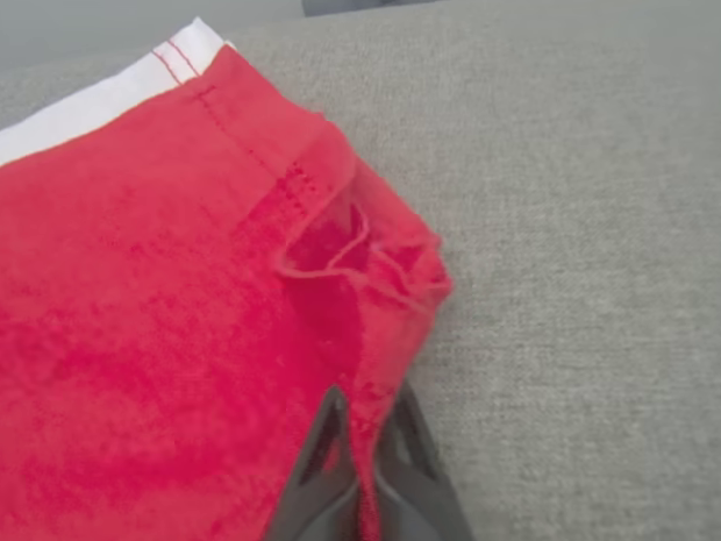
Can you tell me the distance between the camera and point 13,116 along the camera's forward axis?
0.210m

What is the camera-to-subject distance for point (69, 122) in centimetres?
20.2

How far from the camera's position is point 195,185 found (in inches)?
6.81

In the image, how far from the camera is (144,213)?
0.171m

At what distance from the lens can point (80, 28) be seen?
52.7cm

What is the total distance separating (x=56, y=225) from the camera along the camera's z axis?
17.0 centimetres

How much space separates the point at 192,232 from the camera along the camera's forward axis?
16.3cm
